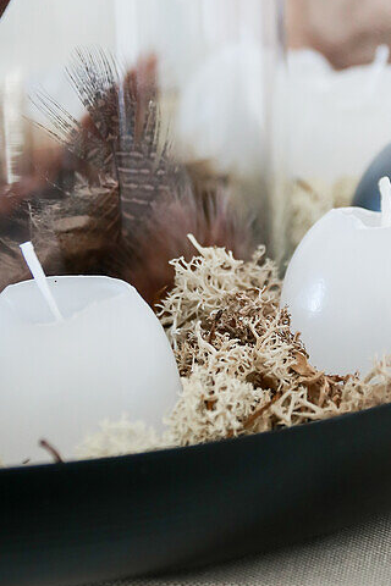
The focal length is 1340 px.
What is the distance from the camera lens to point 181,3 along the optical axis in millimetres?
459

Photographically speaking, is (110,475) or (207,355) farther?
(207,355)

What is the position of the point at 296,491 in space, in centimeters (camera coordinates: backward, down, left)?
(-36, 5, -3)

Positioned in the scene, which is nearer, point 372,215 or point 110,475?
point 110,475

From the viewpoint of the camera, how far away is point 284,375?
1.30 ft

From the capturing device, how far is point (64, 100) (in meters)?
0.44

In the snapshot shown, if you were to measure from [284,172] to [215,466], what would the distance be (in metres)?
0.22

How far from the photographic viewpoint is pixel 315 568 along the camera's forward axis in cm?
38

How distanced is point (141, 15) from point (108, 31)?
0.01 m

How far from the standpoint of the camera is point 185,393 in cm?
38

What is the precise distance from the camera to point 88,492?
0.33m

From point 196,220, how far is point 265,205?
0.14 feet

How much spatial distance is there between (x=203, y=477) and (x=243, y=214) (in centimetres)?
17

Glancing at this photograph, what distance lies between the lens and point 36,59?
434mm

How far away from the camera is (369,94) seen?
24.7 inches

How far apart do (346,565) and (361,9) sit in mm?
734

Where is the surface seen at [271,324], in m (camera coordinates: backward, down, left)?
(-0.43, 0.01, -0.02)

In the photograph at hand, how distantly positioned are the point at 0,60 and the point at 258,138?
0.11 meters

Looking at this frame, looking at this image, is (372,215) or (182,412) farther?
(372,215)

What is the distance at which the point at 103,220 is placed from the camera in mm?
453

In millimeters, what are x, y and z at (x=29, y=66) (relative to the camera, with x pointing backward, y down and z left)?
(-434, -73, 54)
